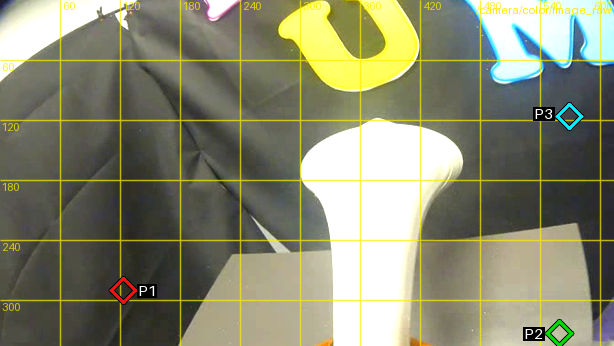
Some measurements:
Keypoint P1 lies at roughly 28.0 inches from the camera.
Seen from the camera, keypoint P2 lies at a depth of 4.9 inches.
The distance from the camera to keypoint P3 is 17.0 inches.
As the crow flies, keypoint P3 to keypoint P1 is 49.0 inches.
